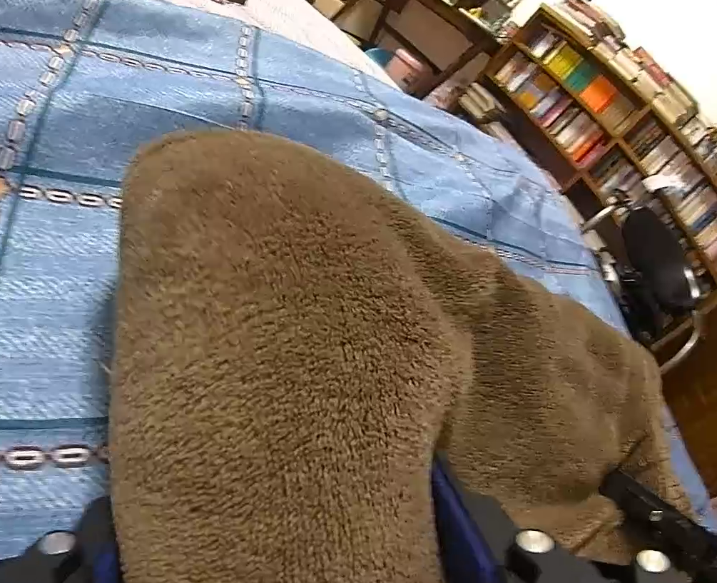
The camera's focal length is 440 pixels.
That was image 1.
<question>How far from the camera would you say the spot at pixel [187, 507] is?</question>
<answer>6.8 cm</answer>
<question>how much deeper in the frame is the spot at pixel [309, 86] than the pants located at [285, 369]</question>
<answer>27.1 cm</answer>
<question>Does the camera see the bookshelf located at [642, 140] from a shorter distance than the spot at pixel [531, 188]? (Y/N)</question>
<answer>N</answer>
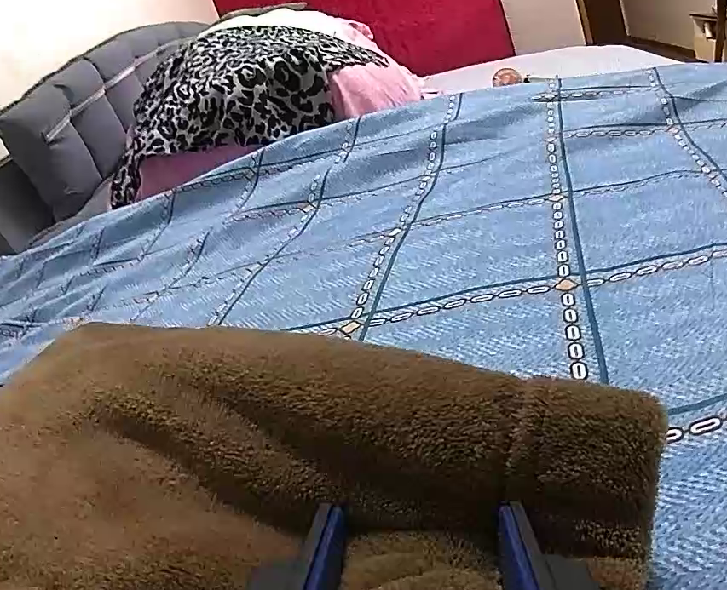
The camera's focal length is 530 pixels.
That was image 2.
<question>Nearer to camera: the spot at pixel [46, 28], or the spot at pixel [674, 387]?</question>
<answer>The spot at pixel [674, 387]</answer>
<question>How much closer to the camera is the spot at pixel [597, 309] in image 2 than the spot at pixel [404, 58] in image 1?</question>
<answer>222.0 cm</answer>
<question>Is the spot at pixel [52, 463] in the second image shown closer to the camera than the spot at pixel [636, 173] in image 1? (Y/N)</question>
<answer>Y</answer>
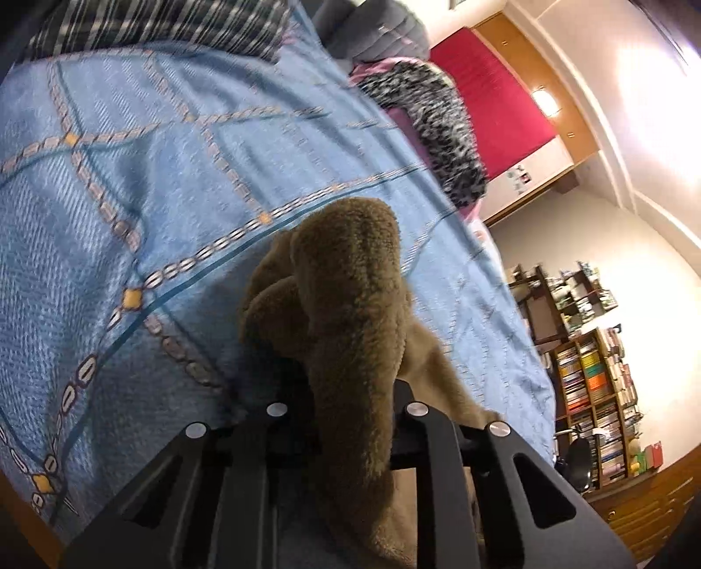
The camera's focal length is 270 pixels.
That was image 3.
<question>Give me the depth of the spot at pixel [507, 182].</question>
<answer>309.0 cm</answer>
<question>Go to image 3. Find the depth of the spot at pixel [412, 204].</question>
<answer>49.9 cm</answer>
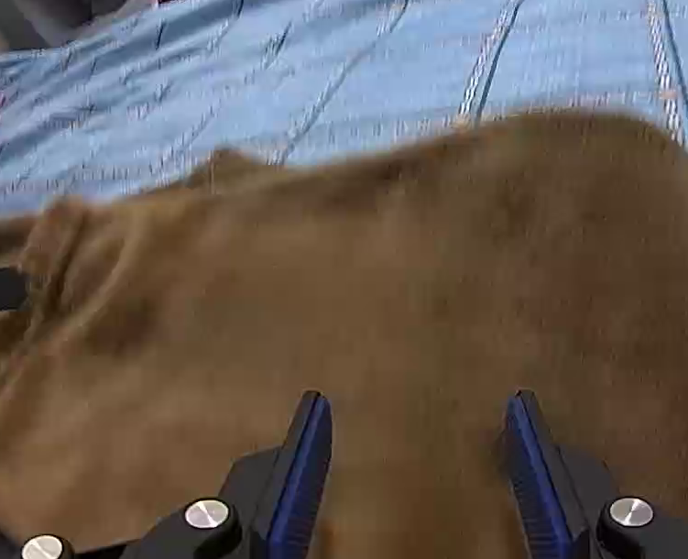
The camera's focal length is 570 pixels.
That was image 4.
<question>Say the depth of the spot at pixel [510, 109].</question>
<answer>32.9 cm</answer>
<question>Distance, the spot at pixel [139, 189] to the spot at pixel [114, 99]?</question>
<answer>28.5 cm</answer>
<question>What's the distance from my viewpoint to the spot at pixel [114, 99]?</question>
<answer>64.8 cm</answer>
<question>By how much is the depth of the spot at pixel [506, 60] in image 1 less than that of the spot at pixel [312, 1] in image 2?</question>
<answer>101.2 cm</answer>
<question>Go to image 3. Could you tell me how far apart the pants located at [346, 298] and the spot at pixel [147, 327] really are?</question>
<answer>10.0 cm</answer>
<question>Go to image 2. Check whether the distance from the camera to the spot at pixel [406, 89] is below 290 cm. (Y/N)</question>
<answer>Y</answer>
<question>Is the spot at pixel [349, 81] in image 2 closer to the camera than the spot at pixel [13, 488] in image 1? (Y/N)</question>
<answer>N</answer>
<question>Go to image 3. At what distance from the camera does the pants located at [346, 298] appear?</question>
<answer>7.2 cm</answer>
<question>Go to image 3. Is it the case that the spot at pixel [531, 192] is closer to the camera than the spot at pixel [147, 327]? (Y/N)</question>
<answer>N</answer>
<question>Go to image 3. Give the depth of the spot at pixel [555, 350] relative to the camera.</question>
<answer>218.1 cm</answer>
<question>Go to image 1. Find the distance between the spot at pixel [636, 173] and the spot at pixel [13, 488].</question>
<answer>221.8 cm</answer>
